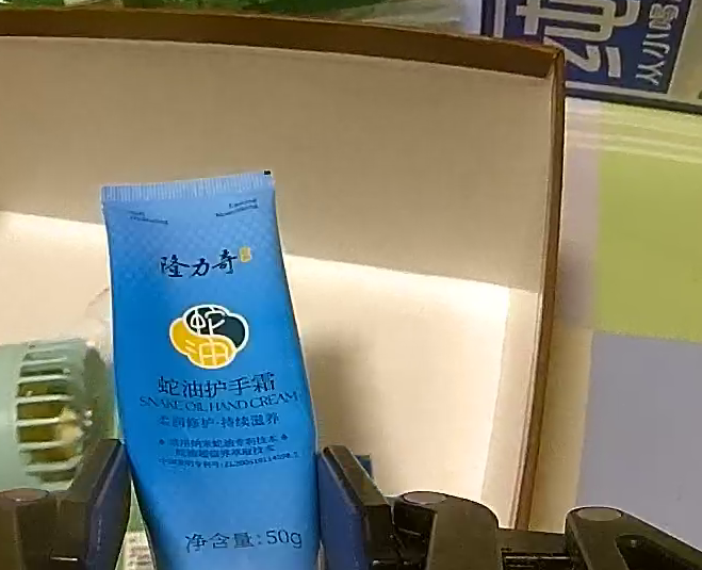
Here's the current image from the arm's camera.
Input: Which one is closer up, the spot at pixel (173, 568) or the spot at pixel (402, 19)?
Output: the spot at pixel (173, 568)
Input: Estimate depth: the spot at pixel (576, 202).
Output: roughly 33.4cm
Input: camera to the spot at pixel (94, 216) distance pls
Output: roughly 32.9cm
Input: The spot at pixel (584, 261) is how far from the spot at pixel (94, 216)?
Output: roughly 20.7cm
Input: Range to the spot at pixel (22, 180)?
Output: roughly 31.8cm
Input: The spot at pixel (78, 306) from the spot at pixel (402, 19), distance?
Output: roughly 18.2cm
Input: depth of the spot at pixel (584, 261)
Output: roughly 31.8cm
